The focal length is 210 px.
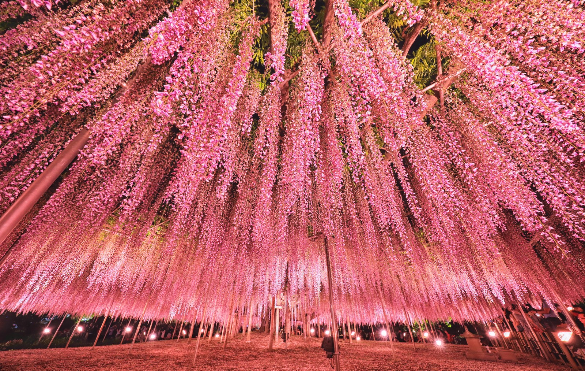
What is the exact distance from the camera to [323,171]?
3793mm

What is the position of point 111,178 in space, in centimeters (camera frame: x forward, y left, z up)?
(364, 307, 11)

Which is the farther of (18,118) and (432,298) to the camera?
(432,298)

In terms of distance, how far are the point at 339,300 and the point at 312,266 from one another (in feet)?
10.7

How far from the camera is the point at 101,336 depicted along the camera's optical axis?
1407cm

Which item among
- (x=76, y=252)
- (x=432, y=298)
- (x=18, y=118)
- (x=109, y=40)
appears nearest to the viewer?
(x=18, y=118)

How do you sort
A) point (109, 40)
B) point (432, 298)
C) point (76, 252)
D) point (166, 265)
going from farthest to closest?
point (432, 298) > point (166, 265) > point (76, 252) > point (109, 40)

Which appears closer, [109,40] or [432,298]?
[109,40]

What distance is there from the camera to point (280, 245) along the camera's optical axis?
570cm

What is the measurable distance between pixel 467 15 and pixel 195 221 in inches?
200

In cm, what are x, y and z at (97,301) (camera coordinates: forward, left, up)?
(982, 893, -531)

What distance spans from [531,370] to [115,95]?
922cm

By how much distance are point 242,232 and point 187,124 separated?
2.90 m

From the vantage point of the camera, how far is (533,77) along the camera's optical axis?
2.57 m

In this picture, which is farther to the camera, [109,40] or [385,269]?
[385,269]

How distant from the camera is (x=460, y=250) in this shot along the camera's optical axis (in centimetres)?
534

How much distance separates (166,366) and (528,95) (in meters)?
8.01

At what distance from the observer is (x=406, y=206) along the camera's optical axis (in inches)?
260

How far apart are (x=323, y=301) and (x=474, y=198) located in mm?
12489

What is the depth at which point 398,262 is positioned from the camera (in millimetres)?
7156

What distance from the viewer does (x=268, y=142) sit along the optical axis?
3572 millimetres

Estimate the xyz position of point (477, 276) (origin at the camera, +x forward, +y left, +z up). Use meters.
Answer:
(6.30, -5.44, -2.66)

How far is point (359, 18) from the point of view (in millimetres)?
2908
